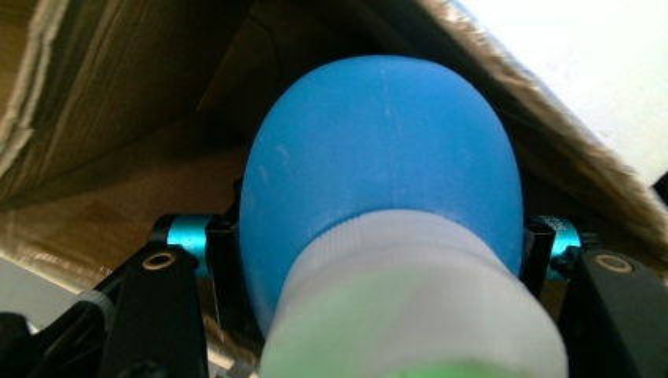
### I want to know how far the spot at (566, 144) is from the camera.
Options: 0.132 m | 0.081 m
0.081 m

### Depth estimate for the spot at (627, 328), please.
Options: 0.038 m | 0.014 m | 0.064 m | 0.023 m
0.064 m

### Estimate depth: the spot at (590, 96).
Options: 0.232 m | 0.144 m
0.232 m

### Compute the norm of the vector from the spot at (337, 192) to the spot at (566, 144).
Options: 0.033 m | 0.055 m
0.055 m

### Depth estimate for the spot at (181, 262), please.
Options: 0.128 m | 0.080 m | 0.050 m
0.080 m

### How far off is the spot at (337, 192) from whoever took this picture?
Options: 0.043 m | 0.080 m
0.080 m

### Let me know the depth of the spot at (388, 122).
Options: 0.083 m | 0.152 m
0.083 m

